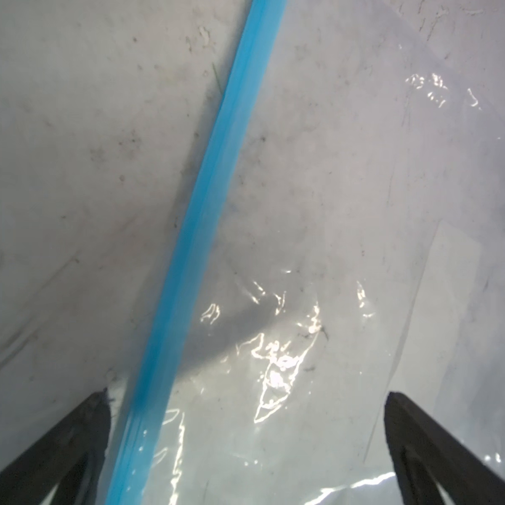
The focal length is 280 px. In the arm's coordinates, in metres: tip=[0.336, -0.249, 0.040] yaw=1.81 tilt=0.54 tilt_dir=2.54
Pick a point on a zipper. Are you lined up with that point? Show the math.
Zipper: at (199, 219)
Spot straight below the gripper: (224, 375)
Offset right in the image ~ -0.009 m
Offset up in the image ~ 0.060 m
Image right, in the arm's axes = (cos(yaw), sin(yaw)) = (cos(1.81), sin(1.81)) = (-0.237, 0.972)
Image up, in the arm's axes = (-sin(yaw), cos(yaw)) = (-0.972, -0.237)
Move = offset right * image right + offset up * image up = -0.009 * (-0.237, 0.972) + 0.060 * (-0.972, -0.237) = (-0.056, -0.023) m
Goal = tip + move = (0.336, -0.249) + (-0.056, -0.023) = (0.280, -0.272) m
Length of the move = sqrt((-0.056)**2 + (-0.023)**2) = 0.061 m
Lined up (within 0.02 m)? 0.061 >= 0.02, so no
